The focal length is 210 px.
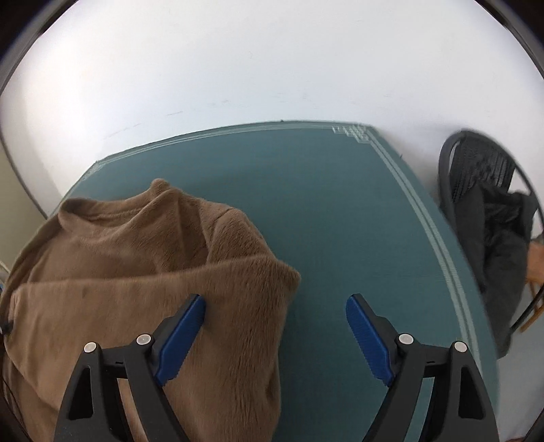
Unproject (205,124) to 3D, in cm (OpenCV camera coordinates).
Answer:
(-15.7, -25.1, 39.9)

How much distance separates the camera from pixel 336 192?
238mm

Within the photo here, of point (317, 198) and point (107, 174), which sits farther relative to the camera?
point (107, 174)

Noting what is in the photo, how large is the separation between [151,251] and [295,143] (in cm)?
27.9

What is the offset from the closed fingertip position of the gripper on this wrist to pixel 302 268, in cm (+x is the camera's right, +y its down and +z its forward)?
(2.1, -1.2, 4.5)

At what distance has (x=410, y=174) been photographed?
0.261 meters

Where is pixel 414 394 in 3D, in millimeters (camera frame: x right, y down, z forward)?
(41, 46, 39)

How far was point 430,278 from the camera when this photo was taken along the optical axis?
0.154m

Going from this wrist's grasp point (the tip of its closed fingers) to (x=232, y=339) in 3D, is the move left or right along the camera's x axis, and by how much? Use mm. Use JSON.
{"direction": "left", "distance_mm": 23}

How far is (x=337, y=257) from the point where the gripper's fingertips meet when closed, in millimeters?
74

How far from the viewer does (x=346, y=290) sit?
0.158 m

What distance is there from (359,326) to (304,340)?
0.059m

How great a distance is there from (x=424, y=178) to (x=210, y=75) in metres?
0.589

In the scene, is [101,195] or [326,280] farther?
[101,195]

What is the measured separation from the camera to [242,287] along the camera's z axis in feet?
0.358

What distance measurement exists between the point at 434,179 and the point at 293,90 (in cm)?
45.0

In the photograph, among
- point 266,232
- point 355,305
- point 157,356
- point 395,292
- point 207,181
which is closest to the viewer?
point 157,356

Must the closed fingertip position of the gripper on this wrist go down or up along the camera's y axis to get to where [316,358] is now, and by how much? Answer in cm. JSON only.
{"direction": "down", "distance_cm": 4.5}

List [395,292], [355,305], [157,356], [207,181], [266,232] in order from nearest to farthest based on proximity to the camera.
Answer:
[157,356]
[355,305]
[395,292]
[266,232]
[207,181]

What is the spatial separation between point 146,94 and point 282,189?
0.422 meters

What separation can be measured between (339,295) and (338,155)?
0.230m

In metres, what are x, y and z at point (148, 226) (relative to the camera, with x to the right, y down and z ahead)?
(-0.118, -0.011, 0.169)

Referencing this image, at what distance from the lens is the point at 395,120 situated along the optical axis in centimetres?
36.7

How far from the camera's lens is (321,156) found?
0.297m

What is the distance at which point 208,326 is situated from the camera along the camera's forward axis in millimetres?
102

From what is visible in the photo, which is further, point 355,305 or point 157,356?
point 355,305

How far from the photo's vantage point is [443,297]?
5.49 inches
